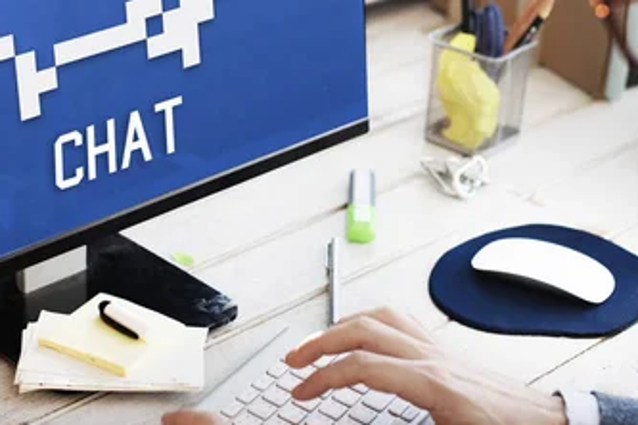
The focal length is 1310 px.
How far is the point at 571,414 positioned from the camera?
1041mm

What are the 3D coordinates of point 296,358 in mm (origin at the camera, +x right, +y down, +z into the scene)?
(-19, 120, 1073)

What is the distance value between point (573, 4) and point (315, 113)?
496 mm

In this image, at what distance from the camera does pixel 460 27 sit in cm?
151

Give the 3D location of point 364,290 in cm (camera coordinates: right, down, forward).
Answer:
(4, 7, 124)

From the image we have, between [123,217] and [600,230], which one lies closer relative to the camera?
[123,217]

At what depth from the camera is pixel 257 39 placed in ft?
3.92

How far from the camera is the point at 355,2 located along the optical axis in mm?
1265

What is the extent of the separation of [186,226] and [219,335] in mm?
193

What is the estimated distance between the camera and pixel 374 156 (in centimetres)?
148

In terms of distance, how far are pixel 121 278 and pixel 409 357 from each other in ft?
1.03

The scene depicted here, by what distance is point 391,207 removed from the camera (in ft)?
4.54

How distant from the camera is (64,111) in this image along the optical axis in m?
1.07

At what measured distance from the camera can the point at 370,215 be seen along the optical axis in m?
1.33

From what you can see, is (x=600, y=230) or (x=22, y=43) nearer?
(x=22, y=43)

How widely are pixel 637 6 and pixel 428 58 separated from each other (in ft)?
0.94

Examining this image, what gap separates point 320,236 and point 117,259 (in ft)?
0.69

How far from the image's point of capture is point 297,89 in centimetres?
124

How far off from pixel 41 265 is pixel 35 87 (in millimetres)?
215

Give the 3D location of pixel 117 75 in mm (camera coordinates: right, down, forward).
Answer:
(-171, -117, 1102)

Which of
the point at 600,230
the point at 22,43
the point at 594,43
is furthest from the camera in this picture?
the point at 594,43

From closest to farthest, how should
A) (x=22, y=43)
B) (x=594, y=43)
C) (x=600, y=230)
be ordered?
(x=22, y=43), (x=600, y=230), (x=594, y=43)

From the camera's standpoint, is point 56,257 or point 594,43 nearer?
point 56,257
